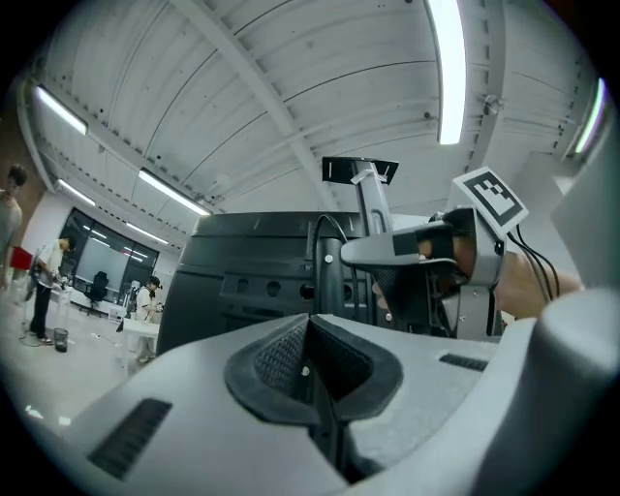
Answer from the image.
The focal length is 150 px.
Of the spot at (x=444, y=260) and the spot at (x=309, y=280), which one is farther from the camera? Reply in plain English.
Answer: As for the spot at (x=309, y=280) and the spot at (x=444, y=260), the farther away is the spot at (x=309, y=280).
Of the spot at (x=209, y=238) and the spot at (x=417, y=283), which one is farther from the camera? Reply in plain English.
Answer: As for the spot at (x=417, y=283) and the spot at (x=209, y=238), the farther away is the spot at (x=209, y=238).
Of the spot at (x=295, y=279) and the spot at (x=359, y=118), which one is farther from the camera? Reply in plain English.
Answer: As for the spot at (x=359, y=118) and the spot at (x=295, y=279), the farther away is the spot at (x=359, y=118).
